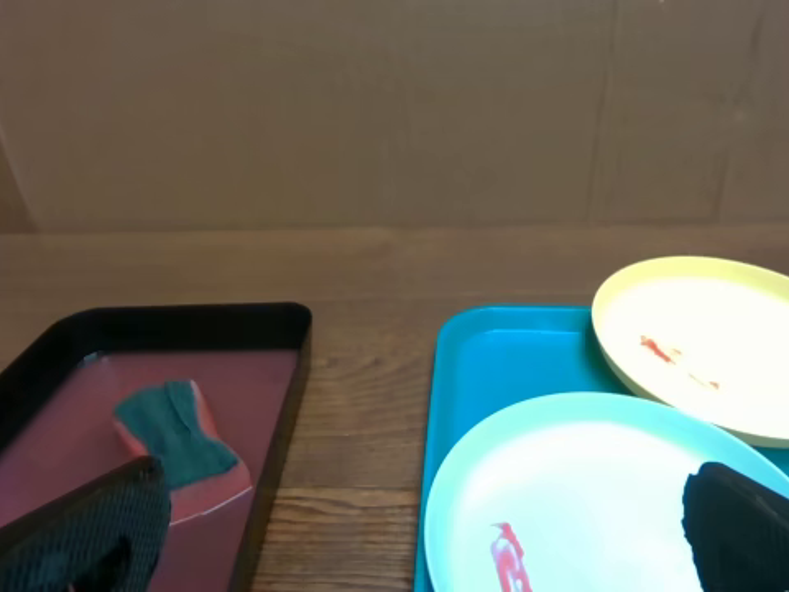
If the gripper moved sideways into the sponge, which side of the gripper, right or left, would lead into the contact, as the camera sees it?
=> left
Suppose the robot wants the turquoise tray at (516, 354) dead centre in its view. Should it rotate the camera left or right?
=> right
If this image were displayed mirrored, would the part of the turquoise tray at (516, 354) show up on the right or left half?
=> left
